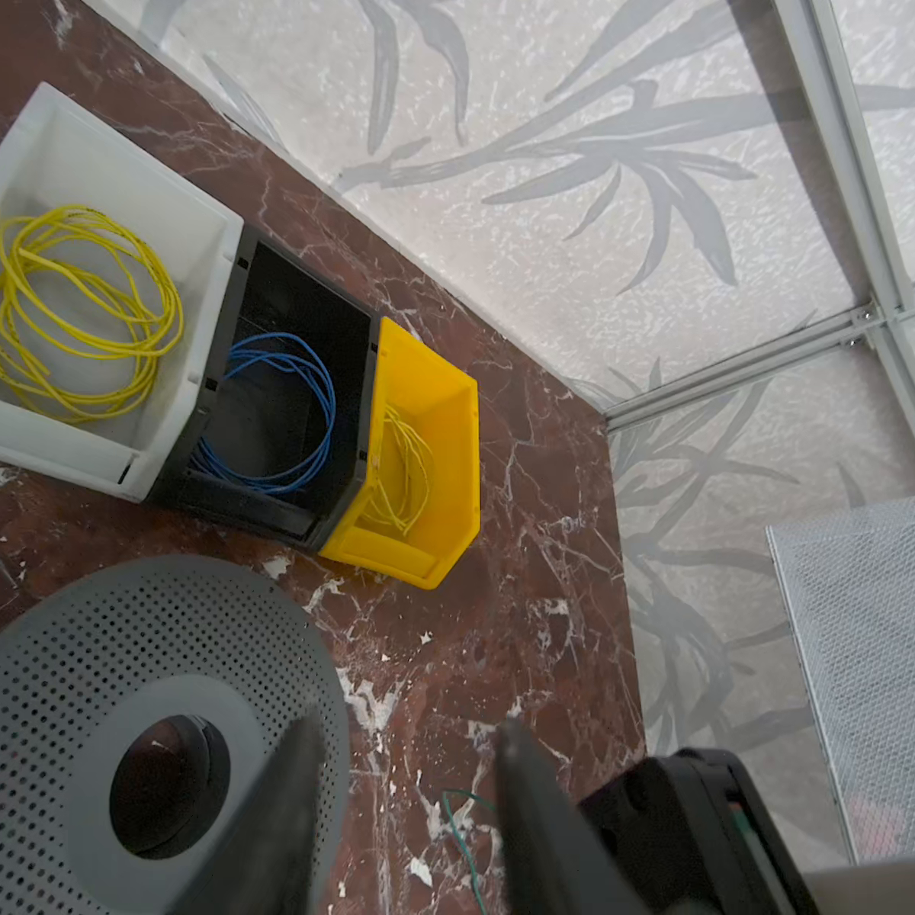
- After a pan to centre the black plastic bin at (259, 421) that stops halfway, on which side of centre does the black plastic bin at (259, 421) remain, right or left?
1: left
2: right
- 1
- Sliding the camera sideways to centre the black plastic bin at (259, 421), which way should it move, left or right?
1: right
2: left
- 2
